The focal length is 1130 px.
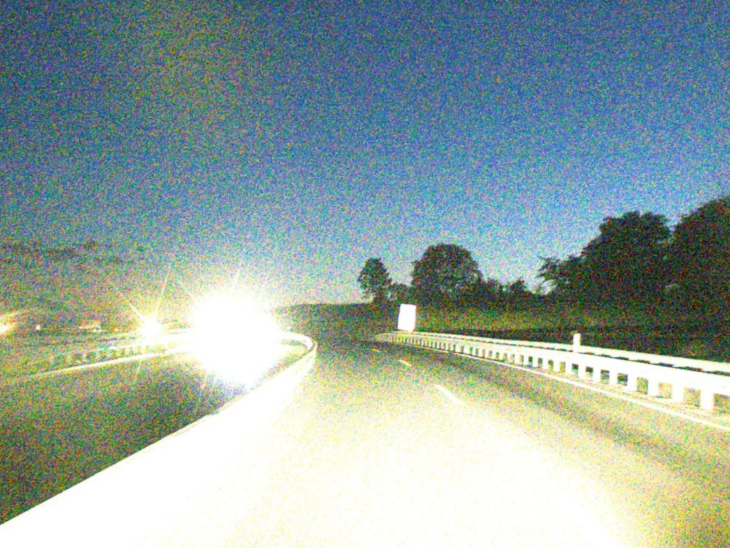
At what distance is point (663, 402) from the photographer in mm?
22535

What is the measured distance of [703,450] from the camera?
45.5 ft

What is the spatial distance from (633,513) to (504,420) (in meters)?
8.82

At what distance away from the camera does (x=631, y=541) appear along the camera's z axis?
315 inches

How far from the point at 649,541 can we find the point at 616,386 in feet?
66.7

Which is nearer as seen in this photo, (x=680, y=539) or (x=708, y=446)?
(x=680, y=539)

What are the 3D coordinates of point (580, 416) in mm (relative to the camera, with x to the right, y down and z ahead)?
(3639, 2293, 18866)

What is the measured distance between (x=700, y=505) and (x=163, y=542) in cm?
468

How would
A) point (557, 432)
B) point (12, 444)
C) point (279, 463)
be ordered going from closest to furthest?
1. point (279, 463)
2. point (12, 444)
3. point (557, 432)

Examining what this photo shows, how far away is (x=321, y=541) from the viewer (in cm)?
784

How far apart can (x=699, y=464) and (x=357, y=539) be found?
5971mm

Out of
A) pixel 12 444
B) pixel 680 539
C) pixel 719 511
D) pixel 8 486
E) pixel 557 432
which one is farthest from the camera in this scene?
pixel 557 432

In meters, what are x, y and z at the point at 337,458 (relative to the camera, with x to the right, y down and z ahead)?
(-0.31, 1.96, 12.54)

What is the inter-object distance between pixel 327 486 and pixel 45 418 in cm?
841

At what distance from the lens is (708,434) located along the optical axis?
1593cm

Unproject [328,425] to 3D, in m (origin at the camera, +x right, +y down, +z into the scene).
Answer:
(-0.53, 2.14, 16.71)

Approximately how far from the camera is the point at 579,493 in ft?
33.5

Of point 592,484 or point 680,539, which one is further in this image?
point 592,484

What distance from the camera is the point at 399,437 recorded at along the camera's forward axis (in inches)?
587

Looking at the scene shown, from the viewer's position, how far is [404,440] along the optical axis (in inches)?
571

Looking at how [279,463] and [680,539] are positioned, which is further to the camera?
[279,463]

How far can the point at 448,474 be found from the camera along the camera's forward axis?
36.9 ft

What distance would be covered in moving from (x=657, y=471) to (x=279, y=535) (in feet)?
17.8
